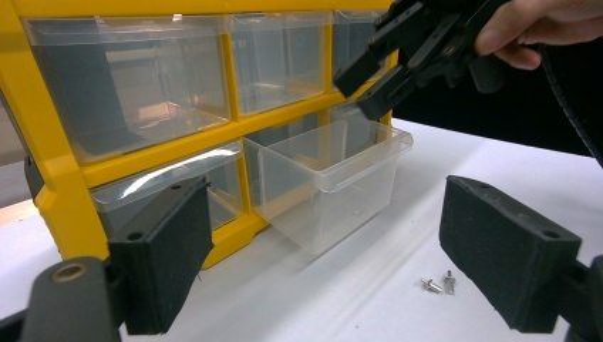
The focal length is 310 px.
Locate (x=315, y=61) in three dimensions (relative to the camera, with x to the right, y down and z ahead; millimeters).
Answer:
(14, -111, 315)

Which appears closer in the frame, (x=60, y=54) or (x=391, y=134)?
(x=60, y=54)

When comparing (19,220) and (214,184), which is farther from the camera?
(19,220)

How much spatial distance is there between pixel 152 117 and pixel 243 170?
0.296 ft

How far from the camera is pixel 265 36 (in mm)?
266

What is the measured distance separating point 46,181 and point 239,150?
0.432 ft

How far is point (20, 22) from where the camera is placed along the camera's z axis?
0.488ft

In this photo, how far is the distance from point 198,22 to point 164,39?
2.8 centimetres

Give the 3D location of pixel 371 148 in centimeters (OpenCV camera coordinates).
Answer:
(5.5, -1.8, 24.3)

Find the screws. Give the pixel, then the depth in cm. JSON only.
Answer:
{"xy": [445, 284], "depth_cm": 25.6}

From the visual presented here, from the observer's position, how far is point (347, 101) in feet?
1.167

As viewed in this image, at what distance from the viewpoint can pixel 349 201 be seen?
26.1cm

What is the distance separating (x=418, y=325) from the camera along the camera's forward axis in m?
0.222

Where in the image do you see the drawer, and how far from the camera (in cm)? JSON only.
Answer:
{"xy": [334, 177], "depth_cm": 21.7}

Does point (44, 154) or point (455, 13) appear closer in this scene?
point (44, 154)

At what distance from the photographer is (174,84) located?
0.221 meters

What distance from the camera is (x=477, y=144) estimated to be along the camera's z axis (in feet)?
1.691

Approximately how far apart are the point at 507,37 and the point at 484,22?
0.018m

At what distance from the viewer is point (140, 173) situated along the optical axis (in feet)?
0.702
